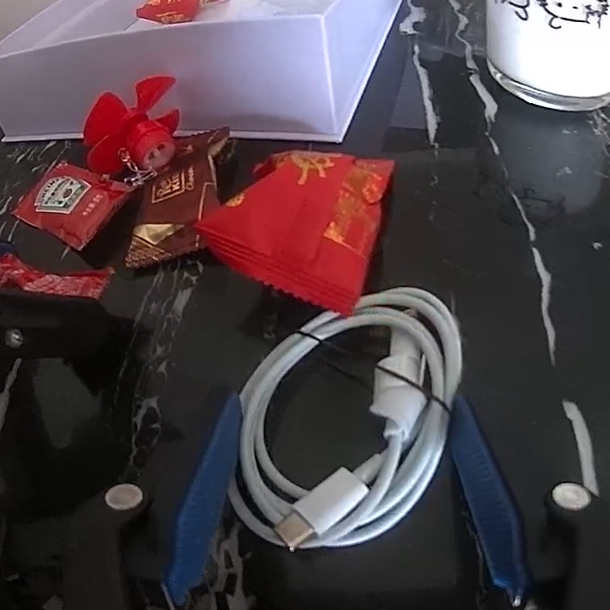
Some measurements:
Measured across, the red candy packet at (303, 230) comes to 4.7 centimetres.
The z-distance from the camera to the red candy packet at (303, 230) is 14.4 centimetres.
